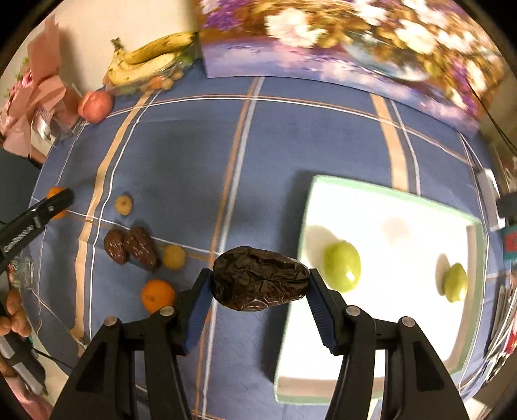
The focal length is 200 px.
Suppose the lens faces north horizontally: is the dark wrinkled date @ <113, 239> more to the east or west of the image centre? west
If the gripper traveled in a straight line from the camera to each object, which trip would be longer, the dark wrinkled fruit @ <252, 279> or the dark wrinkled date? the dark wrinkled date
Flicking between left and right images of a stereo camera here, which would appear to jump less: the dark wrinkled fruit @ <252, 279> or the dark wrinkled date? the dark wrinkled date
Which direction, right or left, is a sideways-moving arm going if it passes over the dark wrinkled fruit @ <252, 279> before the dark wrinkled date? left
